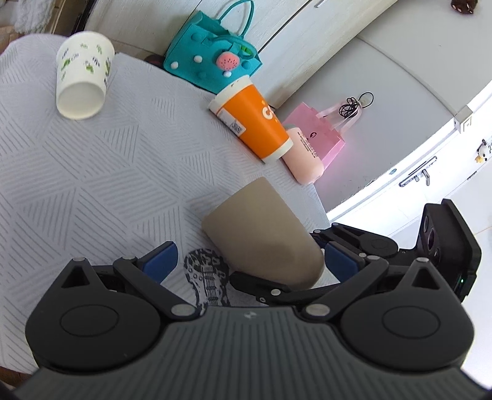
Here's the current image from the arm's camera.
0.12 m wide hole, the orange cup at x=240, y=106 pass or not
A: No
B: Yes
B
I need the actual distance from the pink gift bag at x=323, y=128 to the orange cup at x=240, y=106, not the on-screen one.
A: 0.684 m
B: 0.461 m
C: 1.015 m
A
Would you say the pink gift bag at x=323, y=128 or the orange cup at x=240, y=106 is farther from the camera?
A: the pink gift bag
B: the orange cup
A
